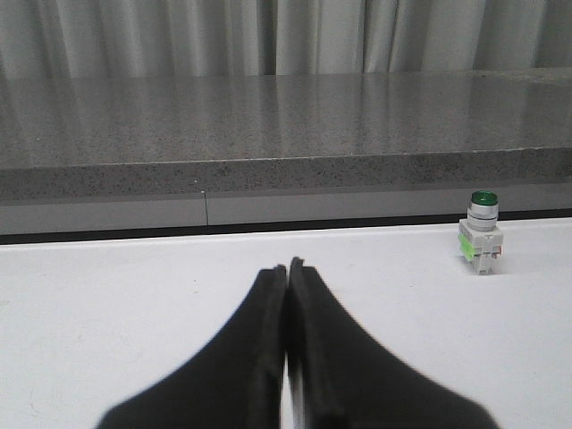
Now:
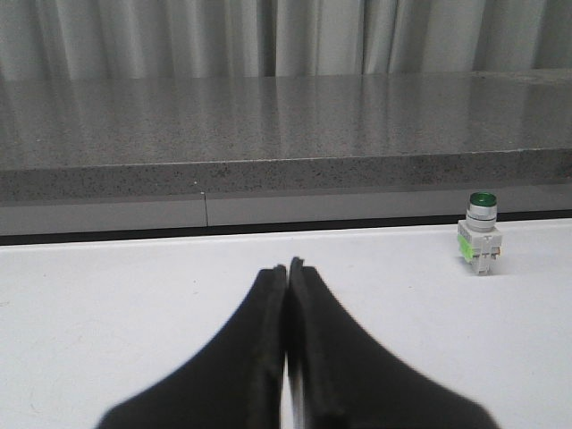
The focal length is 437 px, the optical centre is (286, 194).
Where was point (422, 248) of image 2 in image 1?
[423, 247]
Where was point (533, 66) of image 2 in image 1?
[533, 65]
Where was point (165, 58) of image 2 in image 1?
[165, 57]
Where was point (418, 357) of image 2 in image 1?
[419, 356]
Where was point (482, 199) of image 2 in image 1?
[483, 198]
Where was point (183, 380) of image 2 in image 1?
on the gripper
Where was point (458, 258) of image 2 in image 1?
[459, 258]
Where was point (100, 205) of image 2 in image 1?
[100, 204]
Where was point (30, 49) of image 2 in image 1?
[30, 48]
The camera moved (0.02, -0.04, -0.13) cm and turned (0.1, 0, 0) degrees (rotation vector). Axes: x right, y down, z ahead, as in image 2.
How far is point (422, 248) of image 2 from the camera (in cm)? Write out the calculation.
Match in image 1: (423, 247)
Lens distortion: small
Without the rotation = (423, 247) rotated by (-0.1, 0, 0) degrees = (423, 248)
Shift in x = 423 - 422 = 1 px, too small to triangulate
Depth by eye: about 50.3 cm
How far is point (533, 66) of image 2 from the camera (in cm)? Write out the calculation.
Match in image 1: (533, 65)
Lens distortion: small
Without the rotation = (533, 65) rotated by (-0.1, 0, 0) degrees = (533, 66)
Shift in x = 533 - 533 = 0 px, too small to triangulate
Depth by eye: about 114.2 cm
